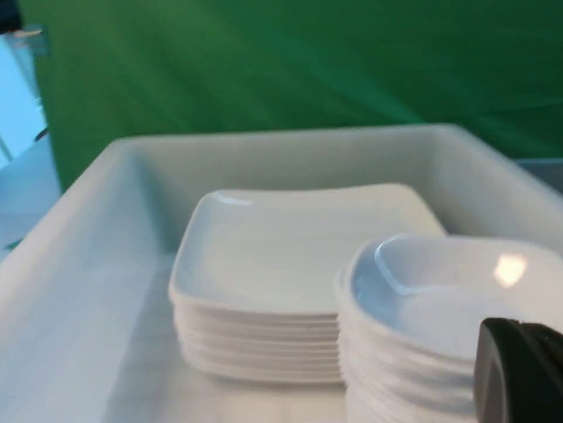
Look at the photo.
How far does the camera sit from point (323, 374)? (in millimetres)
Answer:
390 mm
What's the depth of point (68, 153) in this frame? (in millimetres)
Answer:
627 mm
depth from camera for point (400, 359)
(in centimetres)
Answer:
22.6 cm
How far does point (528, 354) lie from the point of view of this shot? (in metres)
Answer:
0.094 m
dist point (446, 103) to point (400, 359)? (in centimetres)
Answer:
46.7 cm
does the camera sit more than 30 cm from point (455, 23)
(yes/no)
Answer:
Yes
